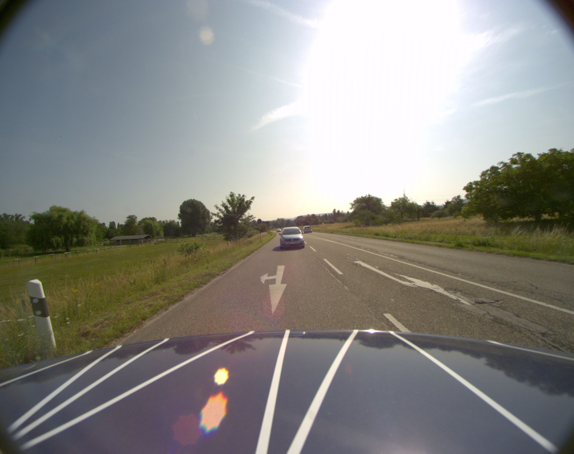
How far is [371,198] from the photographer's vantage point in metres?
62.5

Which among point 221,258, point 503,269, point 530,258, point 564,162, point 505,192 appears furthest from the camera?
point 505,192

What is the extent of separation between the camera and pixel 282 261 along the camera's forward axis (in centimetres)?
997

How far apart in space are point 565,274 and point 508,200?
20.3 m

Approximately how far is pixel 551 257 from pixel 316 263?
9.04 meters

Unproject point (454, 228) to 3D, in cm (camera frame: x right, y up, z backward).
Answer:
(1718, 11, -2079)

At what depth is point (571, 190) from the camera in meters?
16.5

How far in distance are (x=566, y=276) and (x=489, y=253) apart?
11.2 feet

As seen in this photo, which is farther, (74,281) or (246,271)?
(74,281)

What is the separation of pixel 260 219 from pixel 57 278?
68.2 ft

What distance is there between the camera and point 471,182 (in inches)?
853

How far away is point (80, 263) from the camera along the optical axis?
30717mm

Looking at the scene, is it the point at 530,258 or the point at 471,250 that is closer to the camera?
the point at 530,258

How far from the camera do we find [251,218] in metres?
27.0

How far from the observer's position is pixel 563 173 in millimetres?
17751

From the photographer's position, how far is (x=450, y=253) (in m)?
9.78

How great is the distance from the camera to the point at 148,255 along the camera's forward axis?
34.2 m

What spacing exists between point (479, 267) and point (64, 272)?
35611mm

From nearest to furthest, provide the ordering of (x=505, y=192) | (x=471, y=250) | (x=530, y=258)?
(x=530, y=258) → (x=471, y=250) → (x=505, y=192)

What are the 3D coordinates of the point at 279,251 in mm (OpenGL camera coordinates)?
(-594, -1585, -14293)

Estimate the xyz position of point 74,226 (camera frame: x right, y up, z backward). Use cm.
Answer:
(-6103, 88, -5760)

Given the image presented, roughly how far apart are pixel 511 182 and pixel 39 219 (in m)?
98.5
